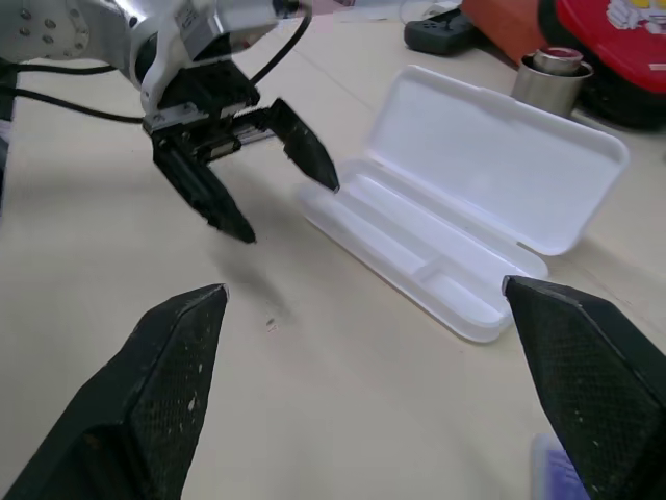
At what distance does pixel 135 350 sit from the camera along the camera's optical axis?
0.07 metres

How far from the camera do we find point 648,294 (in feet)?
0.94

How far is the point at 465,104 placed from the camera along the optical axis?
0.33 metres

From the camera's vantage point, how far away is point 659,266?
1.004 ft

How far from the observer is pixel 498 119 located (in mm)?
318

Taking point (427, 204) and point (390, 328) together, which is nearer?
point (390, 328)

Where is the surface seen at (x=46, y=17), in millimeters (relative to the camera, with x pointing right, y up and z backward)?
(-168, 139, -240)

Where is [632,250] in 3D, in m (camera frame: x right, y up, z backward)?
(0.239, 0.000, -0.317)

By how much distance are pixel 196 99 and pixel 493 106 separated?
0.23 m

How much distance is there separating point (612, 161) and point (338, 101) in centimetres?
31.3

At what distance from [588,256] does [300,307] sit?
0.22m

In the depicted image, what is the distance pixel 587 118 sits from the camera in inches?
19.90

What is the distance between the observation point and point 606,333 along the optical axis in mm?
67

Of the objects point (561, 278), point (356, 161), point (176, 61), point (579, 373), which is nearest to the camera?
point (579, 373)

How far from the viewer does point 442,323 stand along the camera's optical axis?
0.867 feet

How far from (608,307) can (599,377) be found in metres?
0.01

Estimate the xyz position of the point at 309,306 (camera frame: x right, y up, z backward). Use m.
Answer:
(-0.012, -0.037, -0.268)

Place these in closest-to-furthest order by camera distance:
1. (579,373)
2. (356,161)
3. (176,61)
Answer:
1. (579,373)
2. (176,61)
3. (356,161)

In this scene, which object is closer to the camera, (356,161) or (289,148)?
(289,148)

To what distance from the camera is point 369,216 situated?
33.7 centimetres

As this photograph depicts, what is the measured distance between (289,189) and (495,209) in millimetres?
175

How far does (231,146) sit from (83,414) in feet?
0.76
